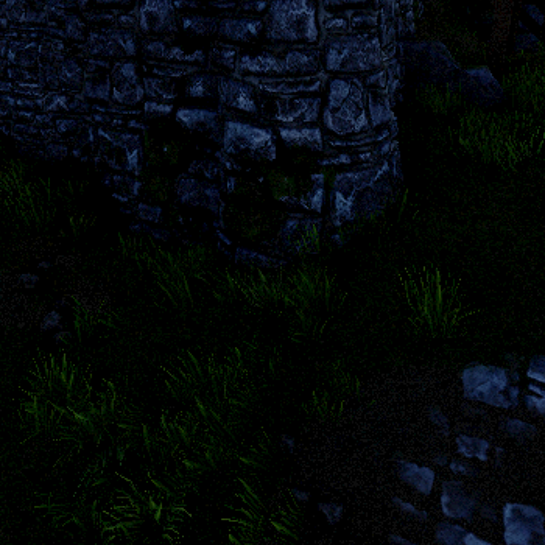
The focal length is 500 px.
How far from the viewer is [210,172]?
287 inches

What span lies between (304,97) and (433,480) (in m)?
4.30

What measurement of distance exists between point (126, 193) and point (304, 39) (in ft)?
13.7

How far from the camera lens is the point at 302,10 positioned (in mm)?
5687

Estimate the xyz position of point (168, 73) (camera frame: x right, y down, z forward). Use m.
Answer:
(-1.57, -3.02, 7.15)

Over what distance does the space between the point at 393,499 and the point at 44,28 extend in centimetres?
878

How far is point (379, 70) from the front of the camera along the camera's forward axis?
6.37 m

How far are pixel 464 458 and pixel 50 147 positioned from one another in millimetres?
8247

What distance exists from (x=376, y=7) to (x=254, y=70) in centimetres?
184

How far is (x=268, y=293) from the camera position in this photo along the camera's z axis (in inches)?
242

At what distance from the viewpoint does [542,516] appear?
4.24 metres

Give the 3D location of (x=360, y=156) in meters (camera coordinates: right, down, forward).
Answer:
(1.14, -1.54, 6.34)

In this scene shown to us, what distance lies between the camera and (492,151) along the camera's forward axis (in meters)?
7.35

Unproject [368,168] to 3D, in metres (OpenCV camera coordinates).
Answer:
(1.25, -1.39, 6.43)

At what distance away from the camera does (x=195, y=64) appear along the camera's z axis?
22.8 ft

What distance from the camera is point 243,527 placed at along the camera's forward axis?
4.70 m

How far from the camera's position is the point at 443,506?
4427 millimetres

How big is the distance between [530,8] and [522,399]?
93.7 ft
